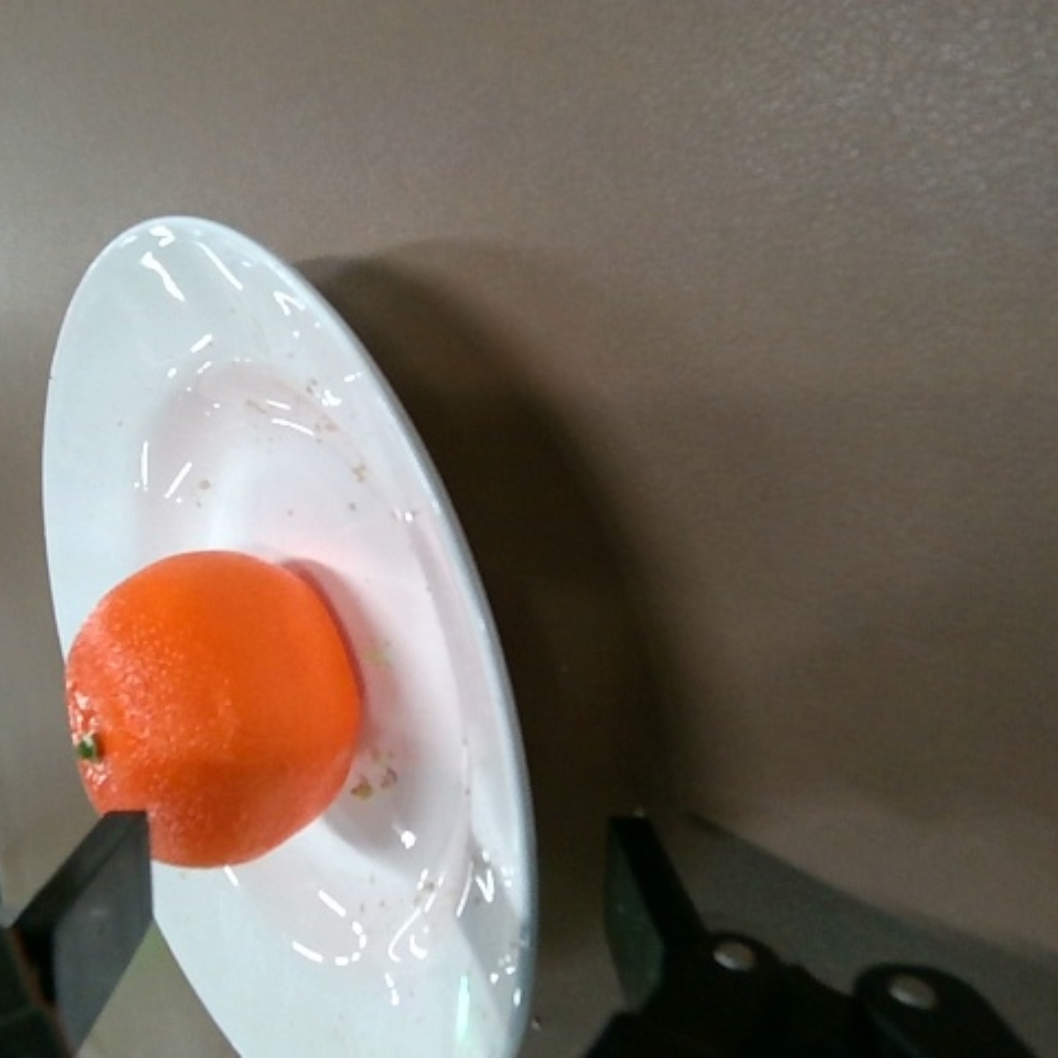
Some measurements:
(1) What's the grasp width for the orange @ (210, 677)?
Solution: 66 mm
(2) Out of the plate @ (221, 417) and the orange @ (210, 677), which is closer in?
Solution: the orange
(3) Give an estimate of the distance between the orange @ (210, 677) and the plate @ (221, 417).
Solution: 77 mm
